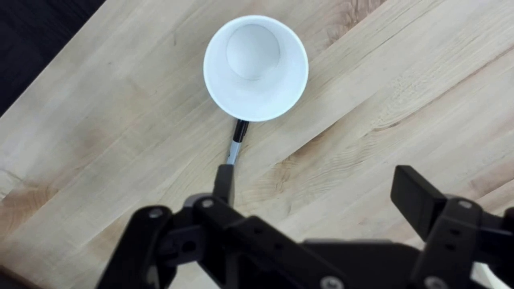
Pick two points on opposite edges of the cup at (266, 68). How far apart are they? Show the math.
Real size ≈ 8.9 cm
Opposite edges: (203, 68), (308, 68)
Size in pixels = 308 − 203 = 105 px
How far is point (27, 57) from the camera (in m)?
1.17
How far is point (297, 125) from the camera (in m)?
0.39
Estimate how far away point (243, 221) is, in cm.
9.7
